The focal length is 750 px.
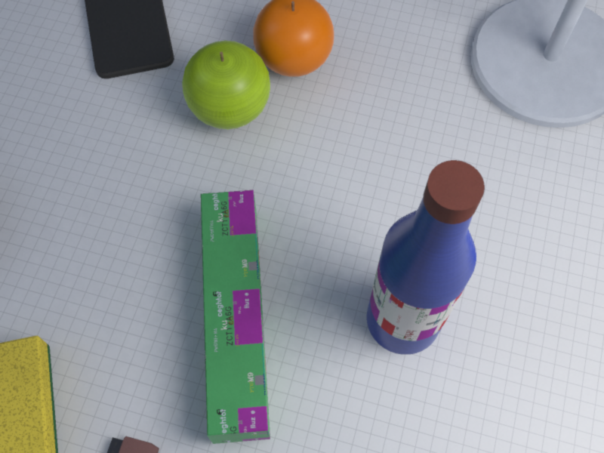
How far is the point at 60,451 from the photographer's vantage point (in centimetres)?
56.3

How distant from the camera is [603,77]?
2.248 ft

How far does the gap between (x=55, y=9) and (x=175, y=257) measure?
298 mm

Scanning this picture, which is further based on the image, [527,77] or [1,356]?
[527,77]

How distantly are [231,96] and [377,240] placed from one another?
0.172m

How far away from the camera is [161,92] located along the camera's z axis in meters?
0.697

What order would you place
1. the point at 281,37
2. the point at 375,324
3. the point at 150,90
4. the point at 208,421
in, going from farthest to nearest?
the point at 150,90 → the point at 281,37 → the point at 375,324 → the point at 208,421

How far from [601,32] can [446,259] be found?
0.386 metres

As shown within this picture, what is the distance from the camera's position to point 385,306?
521mm

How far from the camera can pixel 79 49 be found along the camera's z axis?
2.355 feet

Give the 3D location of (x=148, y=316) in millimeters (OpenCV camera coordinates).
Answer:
(-124, 73, 606)

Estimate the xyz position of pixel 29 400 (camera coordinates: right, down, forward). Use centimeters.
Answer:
(-20.0, 12.8, 55.1)

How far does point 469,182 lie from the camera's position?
0.395m

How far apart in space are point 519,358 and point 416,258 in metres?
0.196

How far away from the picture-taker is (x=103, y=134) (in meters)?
0.678

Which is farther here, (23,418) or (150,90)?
(150,90)

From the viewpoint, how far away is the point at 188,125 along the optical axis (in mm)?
682
